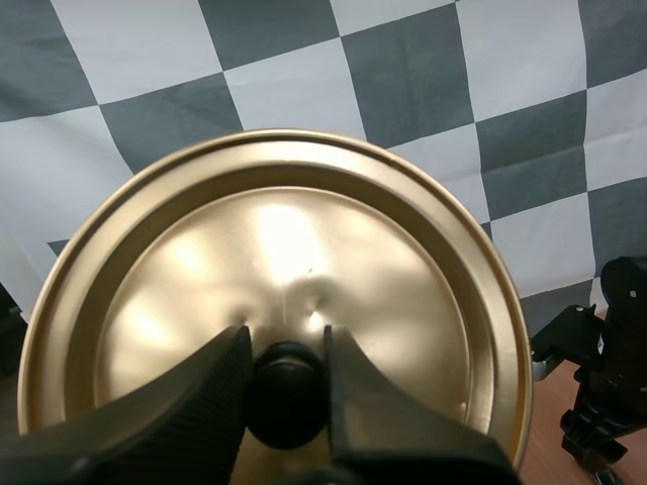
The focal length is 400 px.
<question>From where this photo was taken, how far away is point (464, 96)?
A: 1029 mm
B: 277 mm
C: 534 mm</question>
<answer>C</answer>
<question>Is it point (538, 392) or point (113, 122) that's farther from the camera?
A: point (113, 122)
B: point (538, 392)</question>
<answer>B</answer>
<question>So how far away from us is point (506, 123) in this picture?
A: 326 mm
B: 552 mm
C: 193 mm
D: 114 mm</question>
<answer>B</answer>
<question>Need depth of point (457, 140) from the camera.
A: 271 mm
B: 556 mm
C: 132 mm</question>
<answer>B</answer>
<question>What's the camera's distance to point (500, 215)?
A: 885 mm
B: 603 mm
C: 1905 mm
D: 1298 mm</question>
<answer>B</answer>
